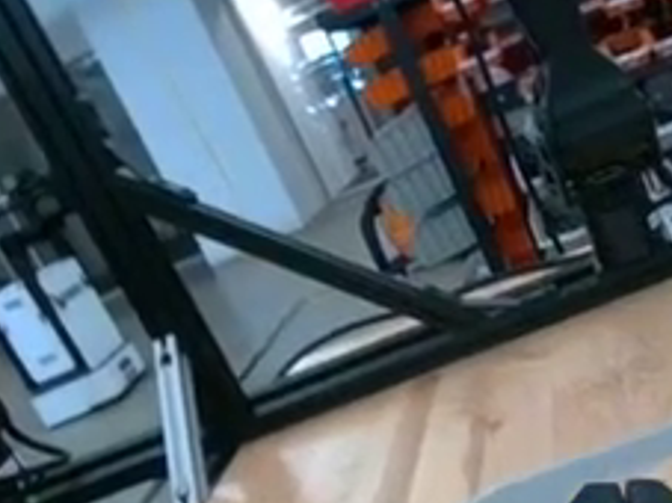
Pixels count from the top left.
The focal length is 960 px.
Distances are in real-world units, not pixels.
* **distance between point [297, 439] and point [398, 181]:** 8 ft
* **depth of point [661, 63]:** 8 ft
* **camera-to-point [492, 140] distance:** 9 ft
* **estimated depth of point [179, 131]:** 19 ft
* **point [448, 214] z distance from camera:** 10 ft
